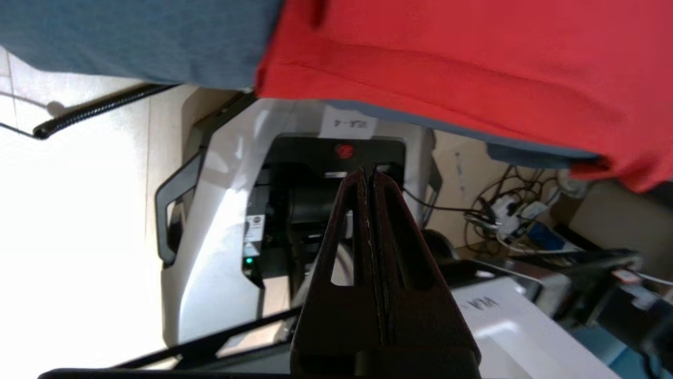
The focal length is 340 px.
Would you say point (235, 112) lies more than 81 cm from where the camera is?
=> No
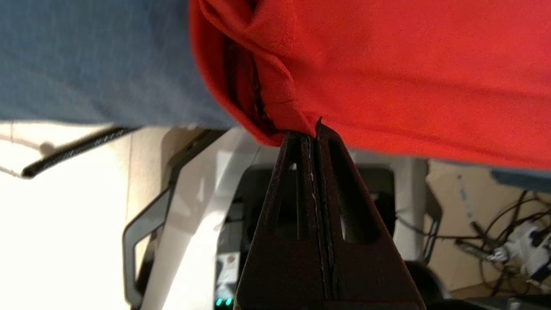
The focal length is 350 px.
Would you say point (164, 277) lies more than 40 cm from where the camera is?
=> Yes
